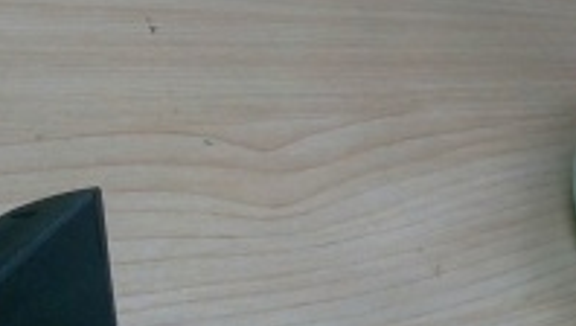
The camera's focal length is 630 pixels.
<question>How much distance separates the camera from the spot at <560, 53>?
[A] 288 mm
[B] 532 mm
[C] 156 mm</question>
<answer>A</answer>
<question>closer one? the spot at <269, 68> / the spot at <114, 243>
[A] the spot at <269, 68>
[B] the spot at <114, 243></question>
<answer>B</answer>
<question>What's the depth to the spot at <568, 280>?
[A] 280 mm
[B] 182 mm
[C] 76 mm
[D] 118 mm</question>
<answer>B</answer>
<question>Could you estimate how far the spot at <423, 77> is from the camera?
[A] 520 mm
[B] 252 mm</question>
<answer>B</answer>
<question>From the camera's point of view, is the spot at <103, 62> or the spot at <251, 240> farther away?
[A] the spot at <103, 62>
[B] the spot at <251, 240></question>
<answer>A</answer>
